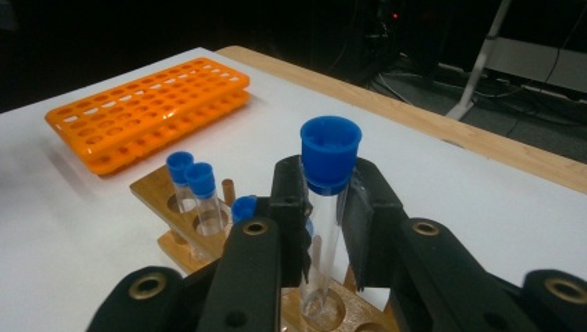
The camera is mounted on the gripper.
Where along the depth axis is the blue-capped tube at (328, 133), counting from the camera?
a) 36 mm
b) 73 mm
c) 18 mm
b

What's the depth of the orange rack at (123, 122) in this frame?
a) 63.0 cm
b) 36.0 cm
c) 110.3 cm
b

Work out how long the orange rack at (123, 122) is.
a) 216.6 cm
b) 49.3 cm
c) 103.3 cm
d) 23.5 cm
d

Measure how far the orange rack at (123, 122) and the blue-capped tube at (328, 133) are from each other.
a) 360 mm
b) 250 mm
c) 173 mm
a

